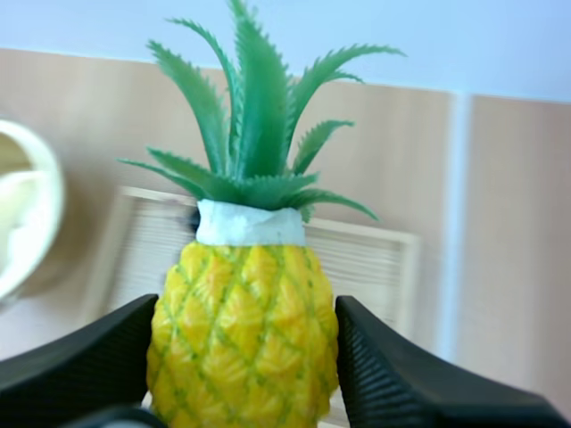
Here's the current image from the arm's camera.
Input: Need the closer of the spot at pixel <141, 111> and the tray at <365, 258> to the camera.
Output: Of the tray at <365, 258> and the spot at pixel <141, 111>, the one nearer the lens is the tray at <365, 258>.
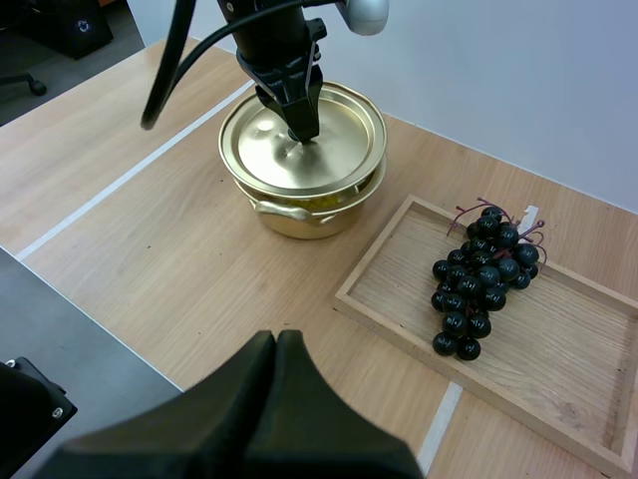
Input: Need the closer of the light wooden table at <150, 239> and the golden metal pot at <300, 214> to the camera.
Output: Of the golden metal pot at <300, 214> and the light wooden table at <150, 239>, the one nearer the lens is the golden metal pot.
